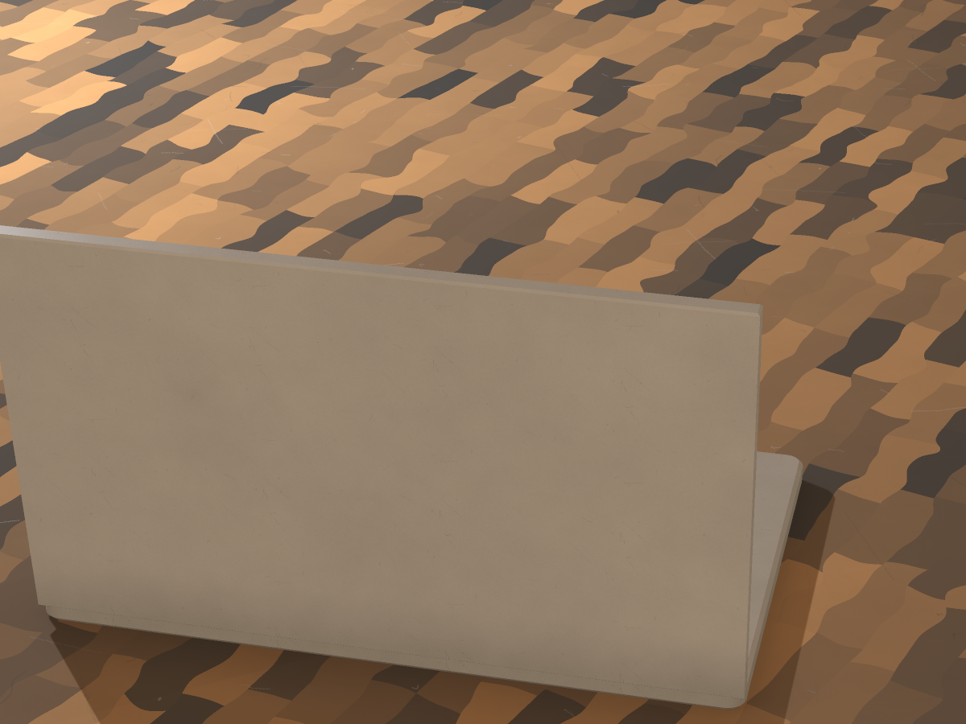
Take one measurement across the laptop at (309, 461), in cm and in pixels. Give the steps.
Actual size ~ 36.5 cm
Edges: (11, 430), (793, 512)
Size in pixels = sqrt((793 - 11)**2 + (512 - 430)**2) = 786 px
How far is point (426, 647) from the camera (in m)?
1.11
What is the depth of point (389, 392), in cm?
104.0
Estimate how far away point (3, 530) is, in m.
1.22
